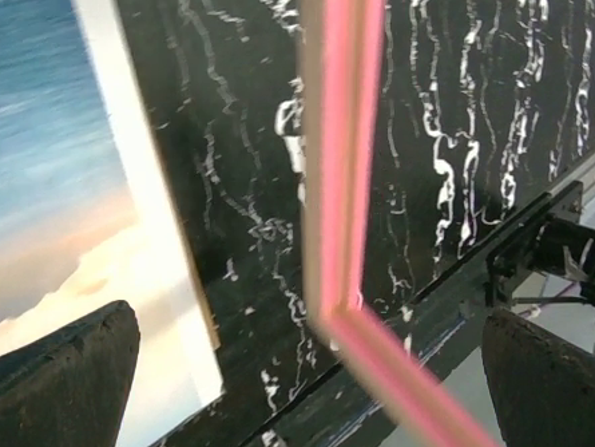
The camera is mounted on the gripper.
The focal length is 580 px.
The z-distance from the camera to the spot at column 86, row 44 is 25.5 centimetres.
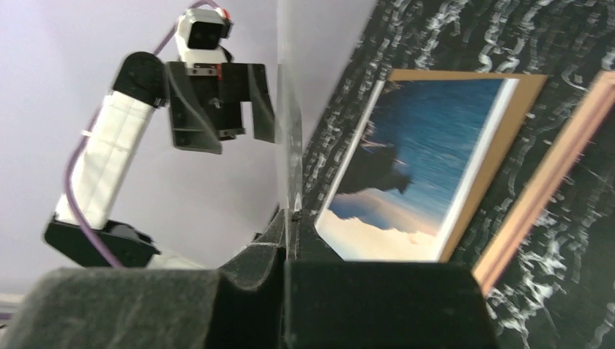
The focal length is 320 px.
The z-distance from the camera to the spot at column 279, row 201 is 89.0 centimetres.
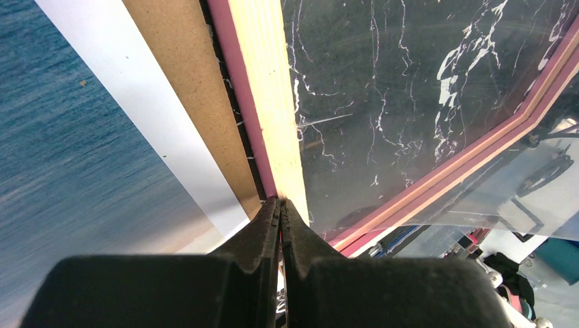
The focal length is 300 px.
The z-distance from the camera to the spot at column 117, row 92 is 8.7 centimetres.
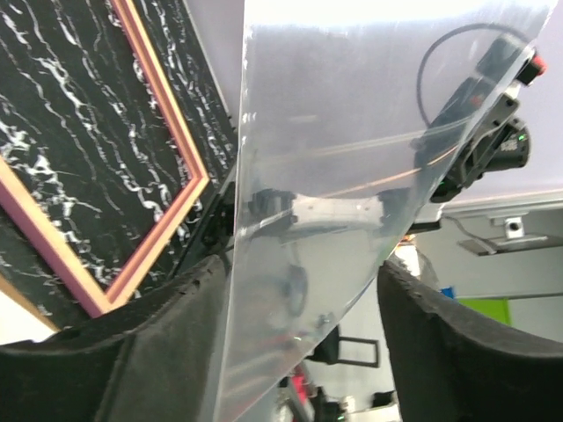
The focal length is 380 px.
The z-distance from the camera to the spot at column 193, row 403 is 11.1 centimetres.
